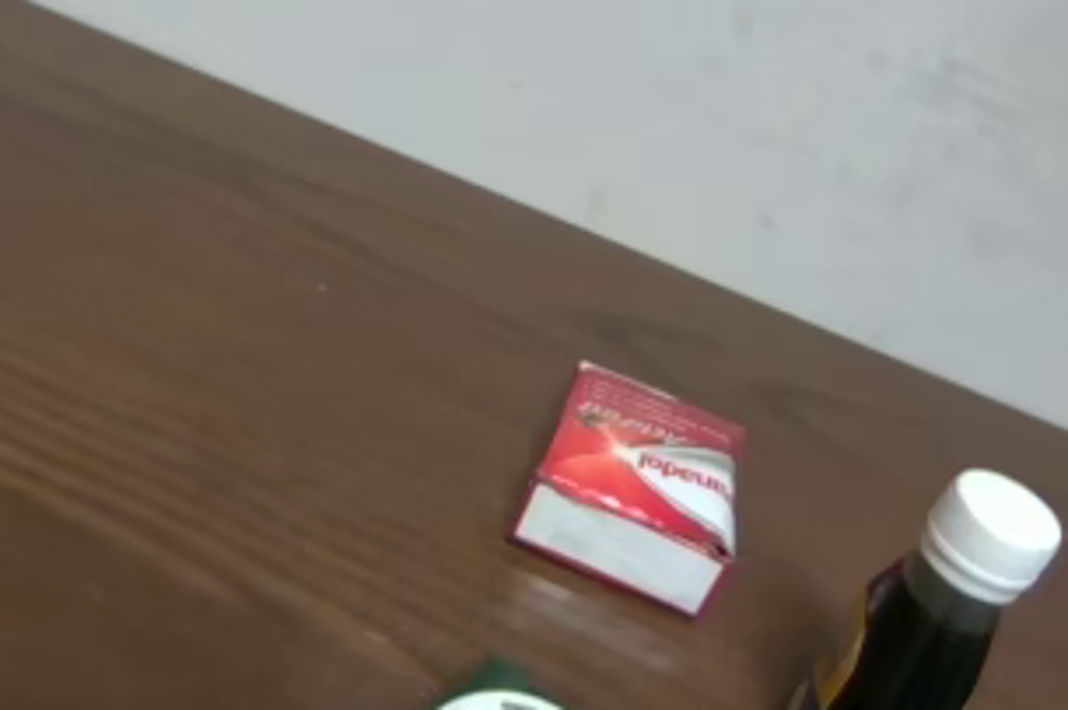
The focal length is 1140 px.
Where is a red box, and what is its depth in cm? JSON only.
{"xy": [625, 508], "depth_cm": 36.6}
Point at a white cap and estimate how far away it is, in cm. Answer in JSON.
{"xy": [992, 526], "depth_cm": 27.6}
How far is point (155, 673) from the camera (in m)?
0.295
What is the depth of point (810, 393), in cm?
54.7
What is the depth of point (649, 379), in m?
0.505
